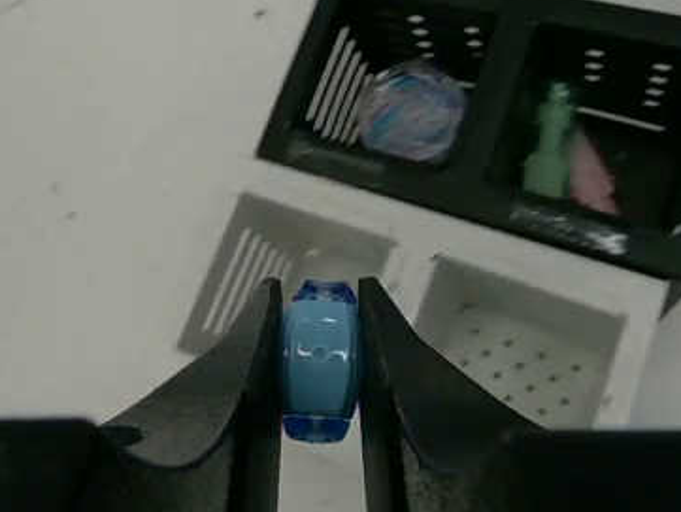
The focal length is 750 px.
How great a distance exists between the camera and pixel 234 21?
50.8 centimetres

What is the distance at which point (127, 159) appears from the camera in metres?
0.50

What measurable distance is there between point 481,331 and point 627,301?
0.12m

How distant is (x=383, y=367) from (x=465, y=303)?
29.7cm

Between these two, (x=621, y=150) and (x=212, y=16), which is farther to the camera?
(x=212, y=16)

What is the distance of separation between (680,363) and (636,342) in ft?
0.44

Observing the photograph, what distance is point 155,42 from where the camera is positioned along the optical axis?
1.710ft

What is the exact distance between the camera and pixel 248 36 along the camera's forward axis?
50.2cm

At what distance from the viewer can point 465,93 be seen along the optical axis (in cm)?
38.1

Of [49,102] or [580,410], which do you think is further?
[49,102]

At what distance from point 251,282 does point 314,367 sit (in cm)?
24.5

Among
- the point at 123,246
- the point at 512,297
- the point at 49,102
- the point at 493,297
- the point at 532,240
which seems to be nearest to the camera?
the point at 532,240

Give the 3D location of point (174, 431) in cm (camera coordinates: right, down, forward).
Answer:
(-1.7, 1.8, 7.7)

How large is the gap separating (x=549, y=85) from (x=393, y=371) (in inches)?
11.51

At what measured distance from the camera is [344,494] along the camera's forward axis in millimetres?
415

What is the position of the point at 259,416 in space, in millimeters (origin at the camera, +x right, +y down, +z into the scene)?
(-9, 17, 82)

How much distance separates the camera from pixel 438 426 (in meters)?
0.08

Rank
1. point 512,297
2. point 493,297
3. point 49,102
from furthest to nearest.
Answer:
1. point 49,102
2. point 493,297
3. point 512,297

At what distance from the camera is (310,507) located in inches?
16.47

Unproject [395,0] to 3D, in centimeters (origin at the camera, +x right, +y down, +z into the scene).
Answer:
(2.6, -11.9, 33.8)

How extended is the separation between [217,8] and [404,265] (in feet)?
0.99

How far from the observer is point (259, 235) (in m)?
0.36
